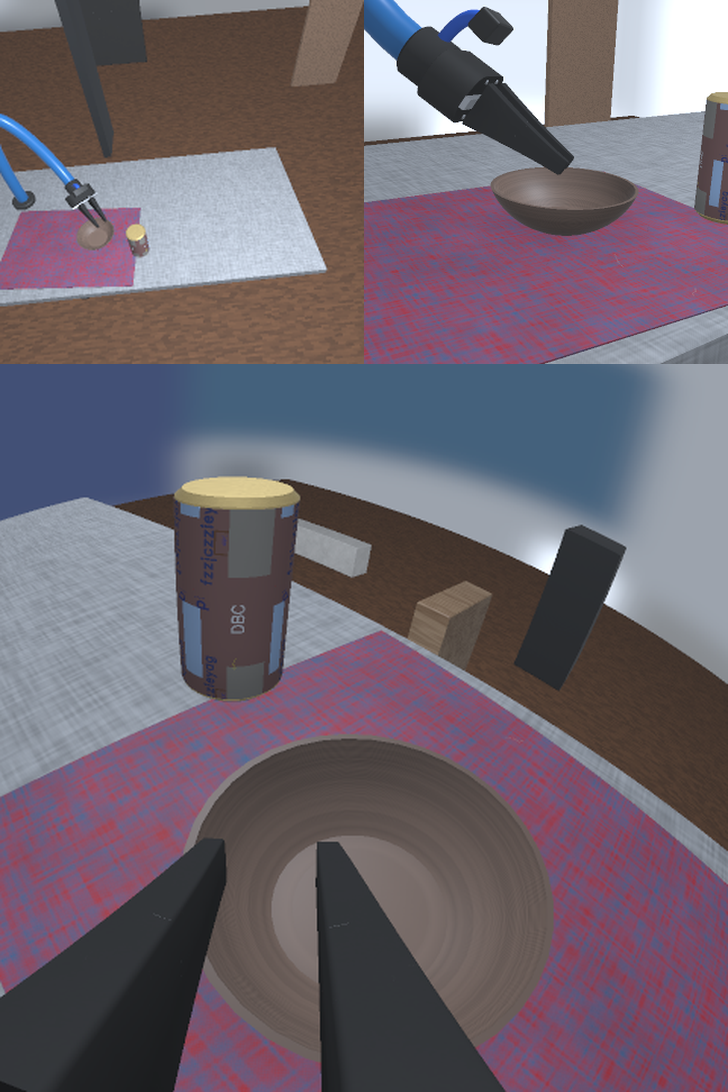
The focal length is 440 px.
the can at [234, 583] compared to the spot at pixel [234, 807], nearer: the spot at pixel [234, 807]
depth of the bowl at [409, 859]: 7.5 inches
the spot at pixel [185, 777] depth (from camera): 8.0 inches
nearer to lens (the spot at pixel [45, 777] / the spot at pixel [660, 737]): the spot at pixel [45, 777]
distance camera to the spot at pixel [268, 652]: 9.4 inches
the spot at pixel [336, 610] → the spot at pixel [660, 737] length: 100.2 inches
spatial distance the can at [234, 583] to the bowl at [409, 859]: 6.1 inches
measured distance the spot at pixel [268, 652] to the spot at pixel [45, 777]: 5.6 inches
